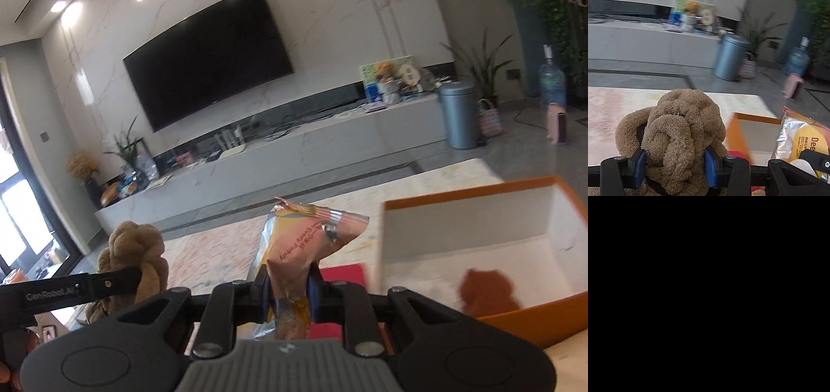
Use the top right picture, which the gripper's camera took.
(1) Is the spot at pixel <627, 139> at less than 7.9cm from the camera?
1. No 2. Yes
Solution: 1. No
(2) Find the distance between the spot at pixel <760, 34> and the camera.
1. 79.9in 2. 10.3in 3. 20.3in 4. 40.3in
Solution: 1. 79.9in
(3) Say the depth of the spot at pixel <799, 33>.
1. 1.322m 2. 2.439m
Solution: 2. 2.439m
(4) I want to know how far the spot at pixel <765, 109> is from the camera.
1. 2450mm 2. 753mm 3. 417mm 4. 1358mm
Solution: 2. 753mm
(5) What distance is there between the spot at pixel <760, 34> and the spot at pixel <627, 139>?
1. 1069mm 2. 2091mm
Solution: 2. 2091mm
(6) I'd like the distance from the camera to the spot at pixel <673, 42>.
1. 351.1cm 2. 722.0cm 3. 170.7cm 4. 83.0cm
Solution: 3. 170.7cm
